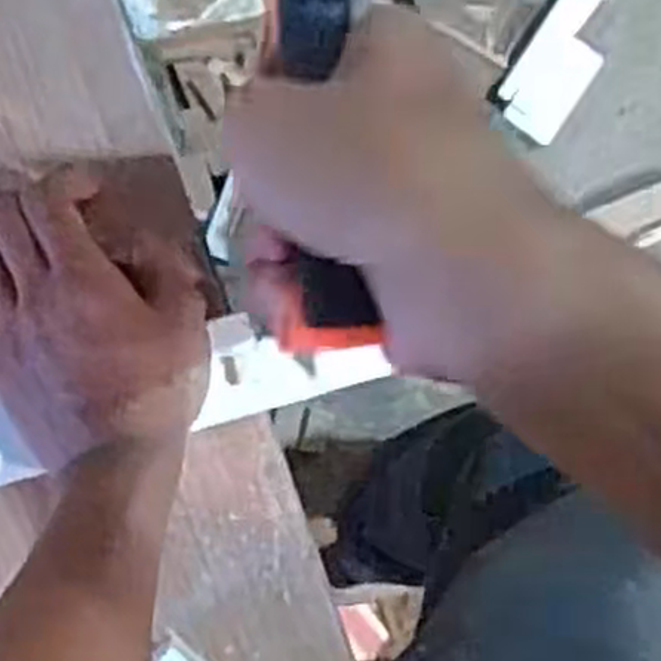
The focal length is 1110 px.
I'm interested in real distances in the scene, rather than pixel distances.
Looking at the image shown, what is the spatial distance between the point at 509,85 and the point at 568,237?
3.391ft

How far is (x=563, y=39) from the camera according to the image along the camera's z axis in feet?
3.936

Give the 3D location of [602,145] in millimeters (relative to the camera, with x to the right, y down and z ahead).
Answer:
(311, -211, 1253)

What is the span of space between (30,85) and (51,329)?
0.121 meters

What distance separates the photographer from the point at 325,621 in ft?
1.792

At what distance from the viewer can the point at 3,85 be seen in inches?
19.90

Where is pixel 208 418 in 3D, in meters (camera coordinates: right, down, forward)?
(-0.055, 0.040, 0.512)

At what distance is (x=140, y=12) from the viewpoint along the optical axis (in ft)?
1.655

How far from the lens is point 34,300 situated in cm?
45.9

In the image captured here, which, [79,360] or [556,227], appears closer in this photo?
[556,227]

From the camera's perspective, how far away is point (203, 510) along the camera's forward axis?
1.758 feet

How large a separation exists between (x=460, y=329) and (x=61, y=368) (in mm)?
265

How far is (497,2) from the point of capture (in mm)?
1206

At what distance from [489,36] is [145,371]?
33.28 inches

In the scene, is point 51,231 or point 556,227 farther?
point 51,231

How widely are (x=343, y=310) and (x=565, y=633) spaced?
1.010 ft

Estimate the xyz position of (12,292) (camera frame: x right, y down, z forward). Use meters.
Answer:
(-0.132, -0.016, 0.473)

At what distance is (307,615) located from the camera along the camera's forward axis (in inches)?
21.41

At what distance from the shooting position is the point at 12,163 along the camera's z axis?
0.513 meters

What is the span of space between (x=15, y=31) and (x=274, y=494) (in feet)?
0.794
